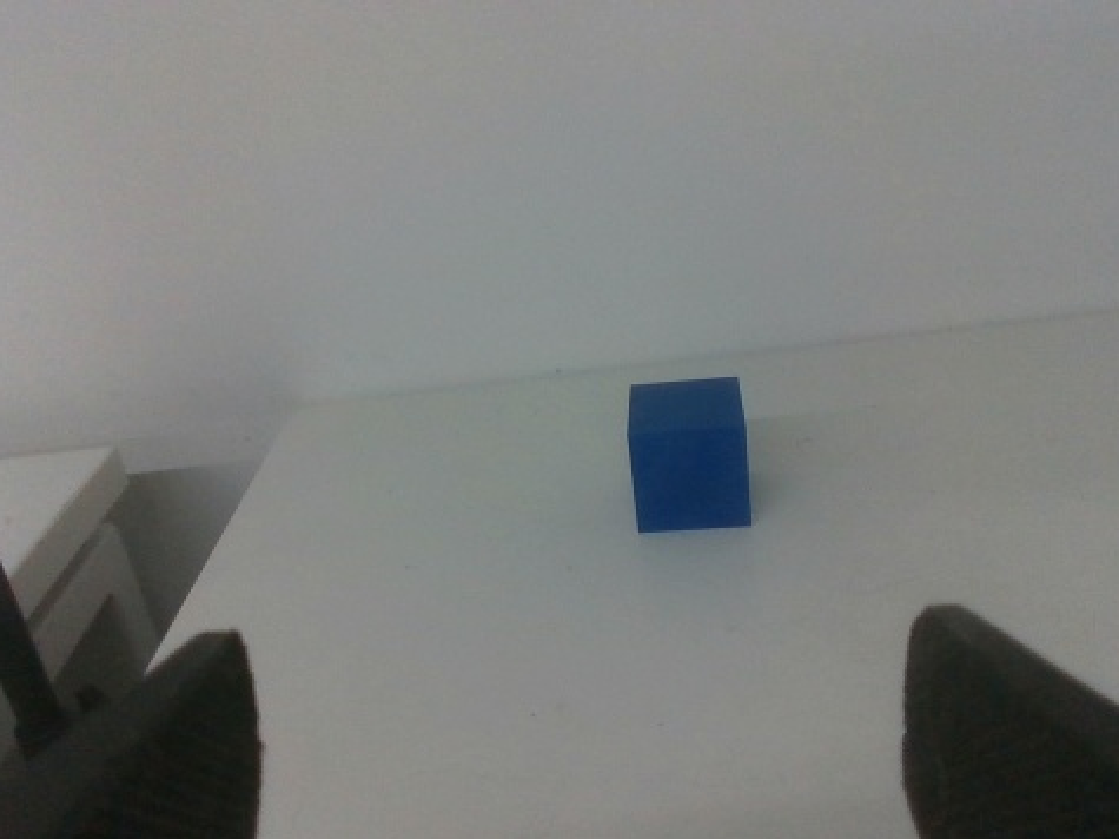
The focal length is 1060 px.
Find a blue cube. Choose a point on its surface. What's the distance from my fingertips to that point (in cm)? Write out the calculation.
Where the fingertips would meet: pixel (600, 686), depth ≈ 11.9 cm
Blue cube: pixel (691, 453), depth ≈ 45.4 cm
Ahead = object depth - fingertip depth = 45.4 - 11.9 = 33.5 cm
Right of the fingertips ≈ 4.9 cm
Down from the fingertips ≈ -1.8 cm
Straight-line distance = sqrt(ahead^2 + right^2 + down^2) = sqrt(33.5^2 + 4.9^2 + (-1.8)^2) = 33.9 cm
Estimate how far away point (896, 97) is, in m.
0.580
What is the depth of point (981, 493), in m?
0.468
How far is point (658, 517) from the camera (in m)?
0.476
